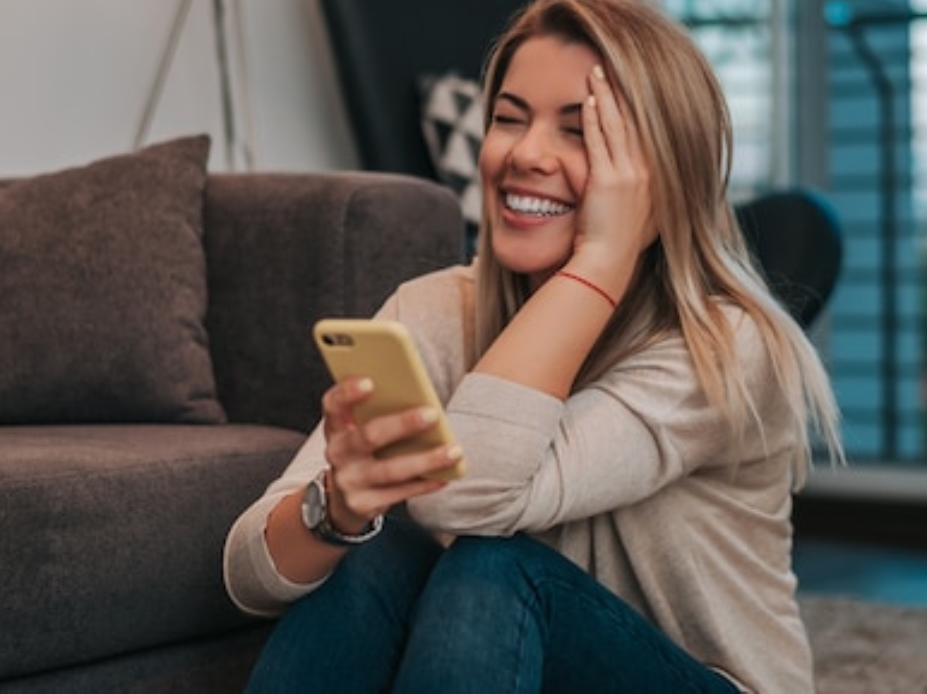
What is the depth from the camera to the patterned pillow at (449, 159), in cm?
323.6
